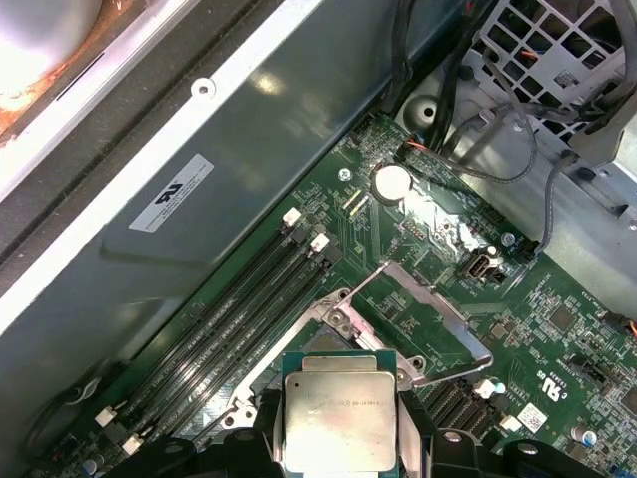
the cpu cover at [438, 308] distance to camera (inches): 9
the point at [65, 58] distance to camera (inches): 10
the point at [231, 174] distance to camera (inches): 6
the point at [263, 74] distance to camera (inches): 4
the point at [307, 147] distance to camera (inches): 8
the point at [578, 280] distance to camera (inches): 9
